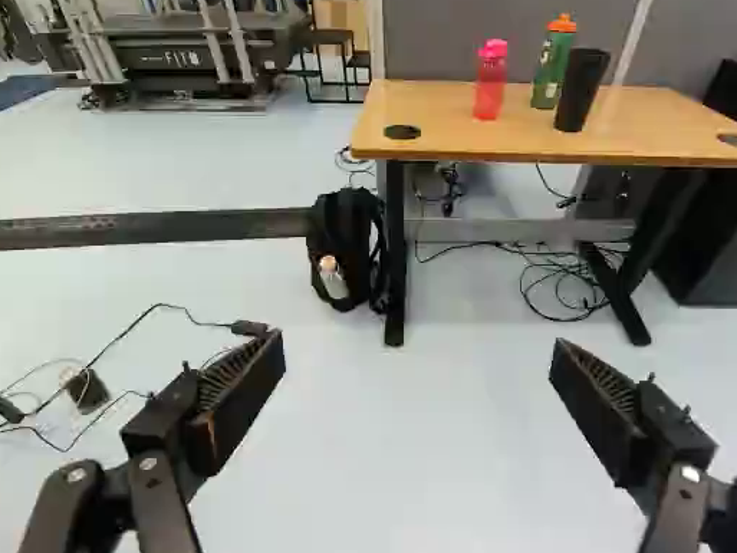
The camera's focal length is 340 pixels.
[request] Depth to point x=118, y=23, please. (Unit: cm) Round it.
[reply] Point x=118, y=23 sits about 301 cm away.
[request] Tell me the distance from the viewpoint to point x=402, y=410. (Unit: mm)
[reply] About 1016 mm.
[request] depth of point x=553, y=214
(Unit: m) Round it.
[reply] 1.56 m or so.
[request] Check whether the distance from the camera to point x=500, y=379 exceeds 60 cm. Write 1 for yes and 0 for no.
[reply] 1
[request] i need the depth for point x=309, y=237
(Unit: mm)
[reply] 1244 mm, roughly.
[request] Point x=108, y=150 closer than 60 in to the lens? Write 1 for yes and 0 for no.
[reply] 0
